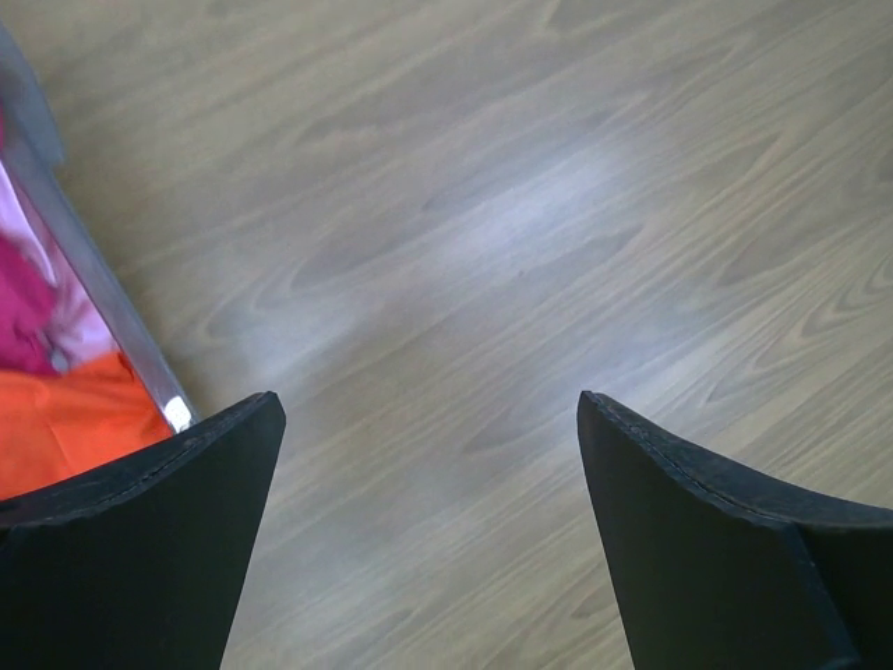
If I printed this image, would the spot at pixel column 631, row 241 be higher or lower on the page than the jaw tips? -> In the image, the spot at pixel column 631, row 241 appears higher than the jaw tips.
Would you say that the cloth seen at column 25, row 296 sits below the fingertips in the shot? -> No.
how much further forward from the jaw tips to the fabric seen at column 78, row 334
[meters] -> 0.099 meters ahead.
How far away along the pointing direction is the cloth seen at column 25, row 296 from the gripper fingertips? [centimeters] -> 9.1 centimeters in the pointing direction.
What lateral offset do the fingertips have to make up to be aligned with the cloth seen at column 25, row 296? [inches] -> Best guess: 7.4 inches to the left.
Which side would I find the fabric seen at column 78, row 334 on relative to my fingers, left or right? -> It's left for the fabric seen at column 78, row 334.
